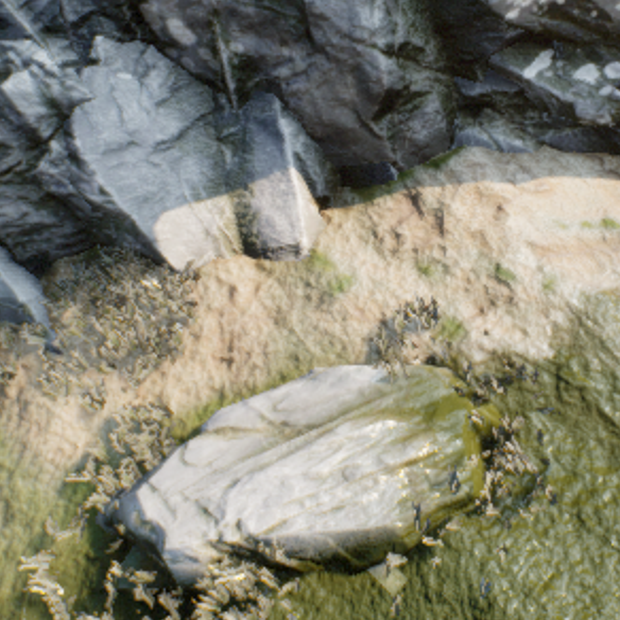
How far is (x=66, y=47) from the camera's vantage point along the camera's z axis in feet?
31.4

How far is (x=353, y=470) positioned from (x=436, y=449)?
2.94 feet

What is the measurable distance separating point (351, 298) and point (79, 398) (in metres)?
3.44

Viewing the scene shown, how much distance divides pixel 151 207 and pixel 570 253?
5.74 metres

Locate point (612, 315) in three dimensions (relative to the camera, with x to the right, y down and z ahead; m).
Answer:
(3.79, 0.09, 8.19)

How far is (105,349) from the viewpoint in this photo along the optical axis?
9646 mm

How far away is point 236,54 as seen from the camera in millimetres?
9277

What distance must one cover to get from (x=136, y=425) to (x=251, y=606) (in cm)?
280

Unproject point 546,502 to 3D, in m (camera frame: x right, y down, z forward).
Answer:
(2.48, 1.95, 7.25)

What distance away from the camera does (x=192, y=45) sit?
940cm

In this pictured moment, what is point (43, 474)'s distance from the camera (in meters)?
9.32

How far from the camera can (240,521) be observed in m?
7.74

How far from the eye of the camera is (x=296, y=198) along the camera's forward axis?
377 inches

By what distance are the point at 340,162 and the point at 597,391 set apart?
16.0 feet

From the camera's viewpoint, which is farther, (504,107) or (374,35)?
(504,107)

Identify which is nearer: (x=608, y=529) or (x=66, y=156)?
(x=608, y=529)

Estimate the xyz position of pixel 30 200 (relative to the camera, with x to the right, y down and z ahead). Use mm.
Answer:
(-3733, -1600, 10108)

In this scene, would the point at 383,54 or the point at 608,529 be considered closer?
the point at 608,529

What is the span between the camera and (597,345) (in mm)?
8073

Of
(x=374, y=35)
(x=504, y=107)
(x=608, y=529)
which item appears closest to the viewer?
(x=608, y=529)

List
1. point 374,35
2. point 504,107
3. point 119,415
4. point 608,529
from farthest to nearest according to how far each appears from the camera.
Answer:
1. point 504,107
2. point 119,415
3. point 374,35
4. point 608,529

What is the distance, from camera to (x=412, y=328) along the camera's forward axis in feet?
28.6

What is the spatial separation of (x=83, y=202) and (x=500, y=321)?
5902 mm
